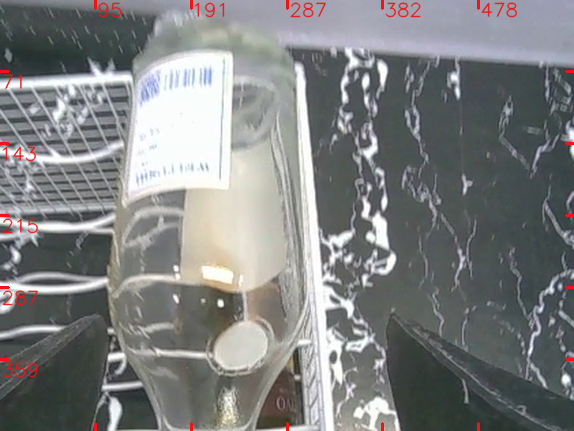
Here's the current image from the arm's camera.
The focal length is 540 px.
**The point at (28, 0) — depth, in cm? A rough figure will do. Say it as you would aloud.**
Forty-nine centimetres

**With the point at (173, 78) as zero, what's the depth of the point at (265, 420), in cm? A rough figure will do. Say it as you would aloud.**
Five centimetres

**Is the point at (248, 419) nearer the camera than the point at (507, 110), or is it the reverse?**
The point at (248, 419)

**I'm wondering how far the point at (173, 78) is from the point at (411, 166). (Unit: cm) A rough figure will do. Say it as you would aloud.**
Twenty-six centimetres

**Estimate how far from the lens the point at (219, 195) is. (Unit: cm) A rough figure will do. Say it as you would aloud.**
Twenty-two centimetres

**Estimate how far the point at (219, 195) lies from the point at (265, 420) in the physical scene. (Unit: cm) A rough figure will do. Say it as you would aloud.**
Fourteen centimetres

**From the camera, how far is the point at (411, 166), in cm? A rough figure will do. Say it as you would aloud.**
Forty-five centimetres

